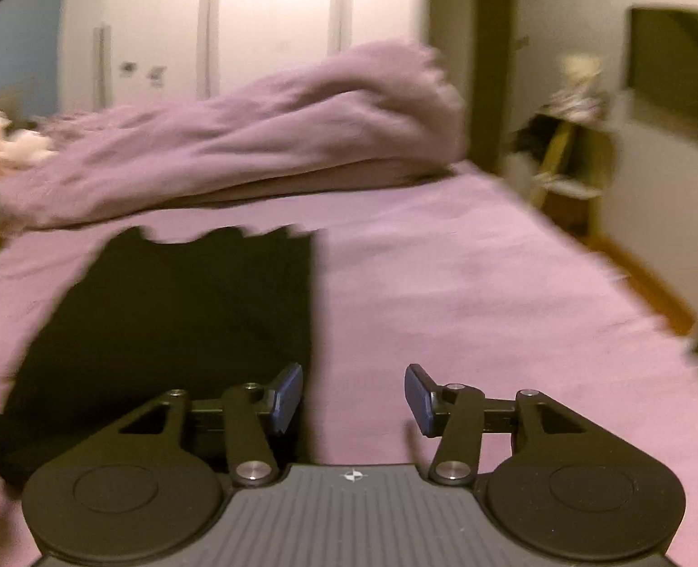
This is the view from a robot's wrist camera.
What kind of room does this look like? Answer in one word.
Bedroom
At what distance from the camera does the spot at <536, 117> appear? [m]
1.71 m
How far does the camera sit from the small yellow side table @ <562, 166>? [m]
1.72 m
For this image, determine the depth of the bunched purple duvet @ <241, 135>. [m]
0.51 m
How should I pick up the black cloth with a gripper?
Pinch a raised fold or edge.
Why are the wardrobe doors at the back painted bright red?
They aren't red; they're white.
